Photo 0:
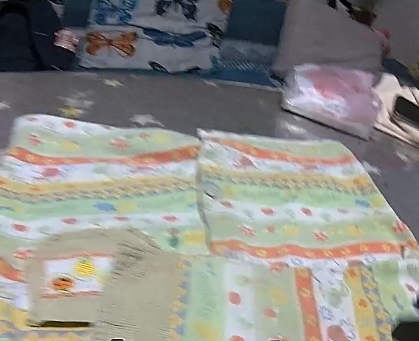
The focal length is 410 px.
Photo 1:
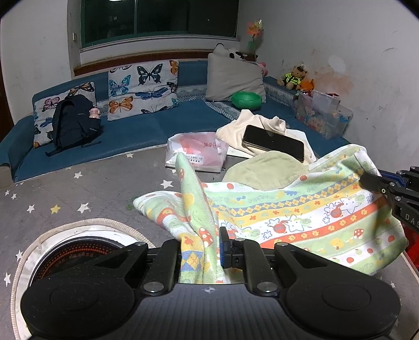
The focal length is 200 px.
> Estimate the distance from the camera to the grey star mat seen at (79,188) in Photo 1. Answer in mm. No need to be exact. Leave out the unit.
343
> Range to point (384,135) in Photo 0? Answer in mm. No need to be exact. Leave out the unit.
538
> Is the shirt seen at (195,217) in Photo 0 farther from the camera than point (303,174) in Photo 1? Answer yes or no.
Yes
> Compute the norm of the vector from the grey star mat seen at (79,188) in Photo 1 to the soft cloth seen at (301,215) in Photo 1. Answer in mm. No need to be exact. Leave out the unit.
408
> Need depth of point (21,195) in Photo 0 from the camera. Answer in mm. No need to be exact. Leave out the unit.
258
